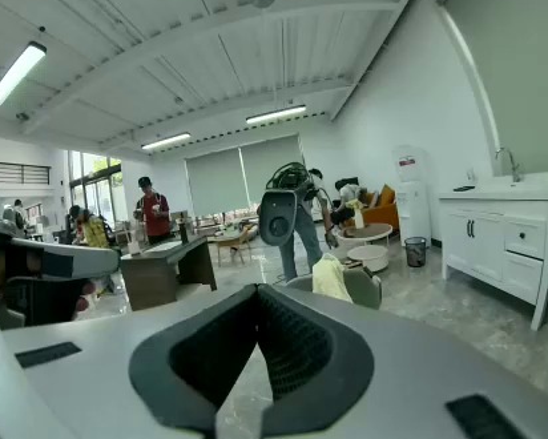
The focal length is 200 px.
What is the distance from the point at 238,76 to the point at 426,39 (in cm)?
242.8

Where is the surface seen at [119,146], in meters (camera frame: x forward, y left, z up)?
(3.375, 3.273, 1.442)

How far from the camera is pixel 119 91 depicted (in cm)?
197.0

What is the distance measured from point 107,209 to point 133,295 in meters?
4.658

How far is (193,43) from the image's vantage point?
62.54 inches

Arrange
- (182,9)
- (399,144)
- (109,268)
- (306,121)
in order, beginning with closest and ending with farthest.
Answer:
1. (109,268)
2. (182,9)
3. (399,144)
4. (306,121)

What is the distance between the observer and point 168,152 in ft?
14.236

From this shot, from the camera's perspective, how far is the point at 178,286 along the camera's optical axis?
1.981 metres

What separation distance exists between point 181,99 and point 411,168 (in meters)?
3.480

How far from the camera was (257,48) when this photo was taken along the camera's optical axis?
192.3cm

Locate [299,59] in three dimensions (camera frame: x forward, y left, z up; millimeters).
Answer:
(2266, -395, 2209)

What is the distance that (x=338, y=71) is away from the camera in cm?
270.4

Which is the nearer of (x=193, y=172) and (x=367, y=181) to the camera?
(x=367, y=181)

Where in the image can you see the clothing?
[330, 280]

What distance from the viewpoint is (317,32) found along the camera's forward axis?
1767 millimetres

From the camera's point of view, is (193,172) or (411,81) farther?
(193,172)

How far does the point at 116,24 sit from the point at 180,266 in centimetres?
249.8

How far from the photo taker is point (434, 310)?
1.189 metres
